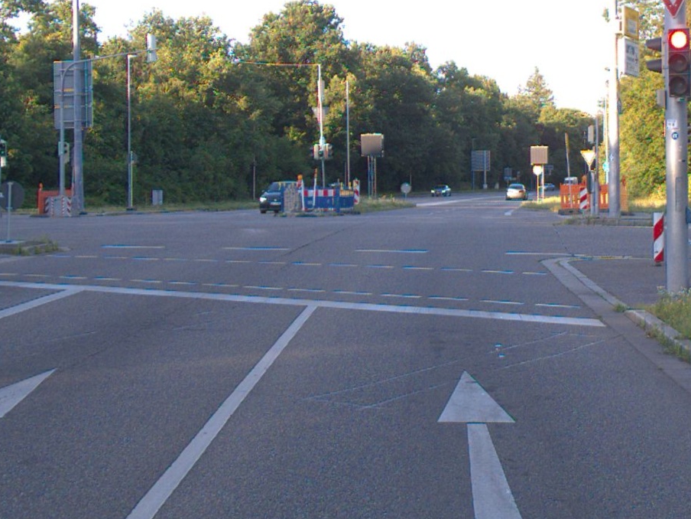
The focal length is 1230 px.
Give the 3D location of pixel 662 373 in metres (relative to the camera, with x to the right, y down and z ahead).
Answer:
(2.47, 0.85, 9.55)

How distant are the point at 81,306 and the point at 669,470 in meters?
9.28

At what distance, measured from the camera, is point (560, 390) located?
28.8ft

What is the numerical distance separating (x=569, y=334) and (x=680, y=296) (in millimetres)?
1705

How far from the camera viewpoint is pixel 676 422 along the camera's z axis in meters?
7.77

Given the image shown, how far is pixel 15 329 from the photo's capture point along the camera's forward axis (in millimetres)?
12446

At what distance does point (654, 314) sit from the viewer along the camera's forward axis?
1257cm

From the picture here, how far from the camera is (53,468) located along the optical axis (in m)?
6.67

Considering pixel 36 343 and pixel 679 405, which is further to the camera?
pixel 36 343

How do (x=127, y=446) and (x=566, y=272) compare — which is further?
(x=566, y=272)

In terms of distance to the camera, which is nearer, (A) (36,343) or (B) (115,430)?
(B) (115,430)

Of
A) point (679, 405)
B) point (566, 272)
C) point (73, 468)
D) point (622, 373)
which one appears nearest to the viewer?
point (73, 468)

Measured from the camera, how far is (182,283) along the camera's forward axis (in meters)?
17.4

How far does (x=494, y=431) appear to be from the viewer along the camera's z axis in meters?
7.46

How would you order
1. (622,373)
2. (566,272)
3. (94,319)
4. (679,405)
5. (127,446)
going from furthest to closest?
(566,272) > (94,319) > (622,373) > (679,405) > (127,446)

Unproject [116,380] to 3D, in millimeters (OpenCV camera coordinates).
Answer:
(-1683, 849, 9370)

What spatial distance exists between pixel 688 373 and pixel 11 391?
198 inches

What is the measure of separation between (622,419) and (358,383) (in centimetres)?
216

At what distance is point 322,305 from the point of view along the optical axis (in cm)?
1443

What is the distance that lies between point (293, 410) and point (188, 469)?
61.0 inches

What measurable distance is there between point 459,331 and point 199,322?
2.85m

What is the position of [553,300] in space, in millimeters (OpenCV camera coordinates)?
(2520, 475, 14820)

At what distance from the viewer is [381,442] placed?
23.6 ft
